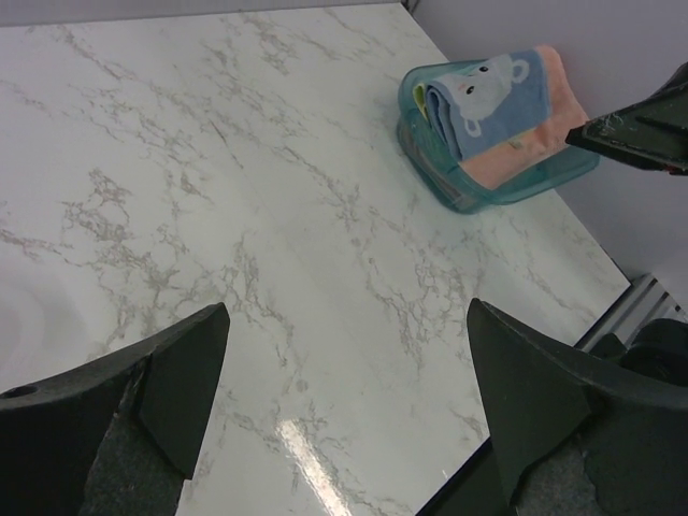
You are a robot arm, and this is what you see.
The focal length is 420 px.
Question: I'm wondering how far the spot at (306, 281) is from the blue-grey towel near (489, 91). Report lengths in centimetres.
Answer: Around 43.1 cm.

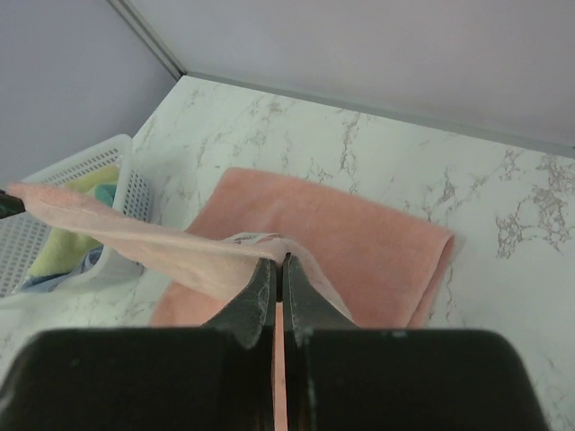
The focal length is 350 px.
Question: I'm wondering how far the spot at (454, 314) is from the spot at (141, 39). Report lengths in centimetres.
Answer: Around 81.0 cm.

